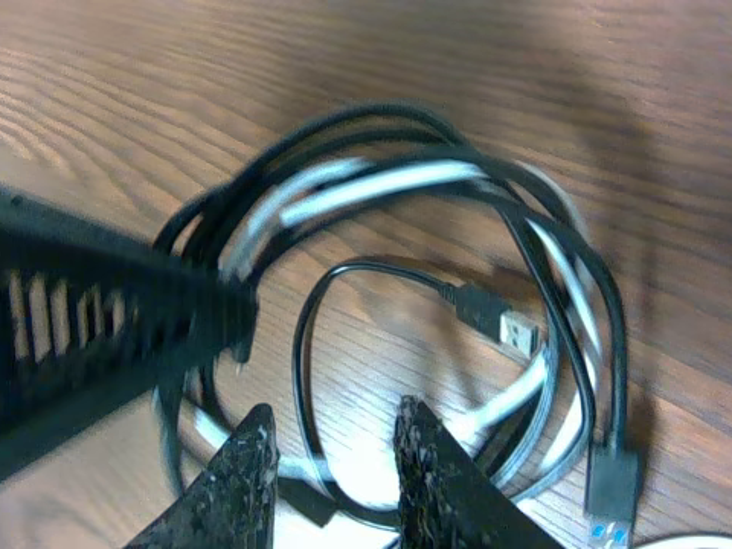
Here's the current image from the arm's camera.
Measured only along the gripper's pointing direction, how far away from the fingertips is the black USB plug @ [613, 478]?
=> About 5.0 cm.
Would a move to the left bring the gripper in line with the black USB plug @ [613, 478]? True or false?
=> False
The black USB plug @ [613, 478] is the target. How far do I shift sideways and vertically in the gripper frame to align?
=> Right 9.7 cm, down 6.0 cm.
